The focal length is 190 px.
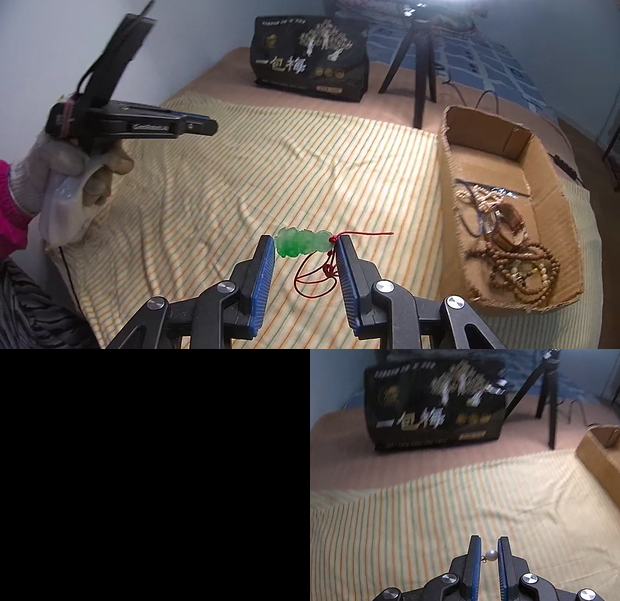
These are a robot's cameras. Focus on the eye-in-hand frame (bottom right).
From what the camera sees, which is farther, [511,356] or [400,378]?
[511,356]

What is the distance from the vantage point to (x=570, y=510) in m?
0.245

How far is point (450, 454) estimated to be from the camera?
319 millimetres

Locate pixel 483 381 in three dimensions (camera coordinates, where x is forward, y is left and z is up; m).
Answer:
(0.287, -0.026, 0.156)

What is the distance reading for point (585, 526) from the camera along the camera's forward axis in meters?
0.225

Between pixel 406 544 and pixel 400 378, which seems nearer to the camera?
pixel 406 544

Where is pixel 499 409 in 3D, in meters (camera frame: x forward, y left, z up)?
(0.307, -0.057, 0.114)

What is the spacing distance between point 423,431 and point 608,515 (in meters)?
0.333

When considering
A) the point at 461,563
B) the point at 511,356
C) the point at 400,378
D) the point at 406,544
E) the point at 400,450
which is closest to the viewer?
the point at 461,563

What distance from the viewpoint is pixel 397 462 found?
0.302m

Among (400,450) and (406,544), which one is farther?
(400,450)

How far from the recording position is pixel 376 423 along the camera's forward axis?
0.276 metres

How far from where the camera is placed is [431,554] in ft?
0.661

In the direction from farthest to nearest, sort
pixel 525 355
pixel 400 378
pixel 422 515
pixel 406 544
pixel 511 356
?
pixel 525 355, pixel 511 356, pixel 400 378, pixel 422 515, pixel 406 544

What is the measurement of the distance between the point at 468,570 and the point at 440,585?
0.65 inches

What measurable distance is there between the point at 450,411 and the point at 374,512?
191 millimetres

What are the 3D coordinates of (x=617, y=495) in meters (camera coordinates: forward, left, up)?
(0.241, -0.255, -0.027)

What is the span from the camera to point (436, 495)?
25.7 centimetres

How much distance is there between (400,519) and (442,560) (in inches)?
3.04

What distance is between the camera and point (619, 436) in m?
0.339

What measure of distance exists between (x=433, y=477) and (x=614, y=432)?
1.331 feet

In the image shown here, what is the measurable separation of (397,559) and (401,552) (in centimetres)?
1.0

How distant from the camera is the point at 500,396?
30.0 cm
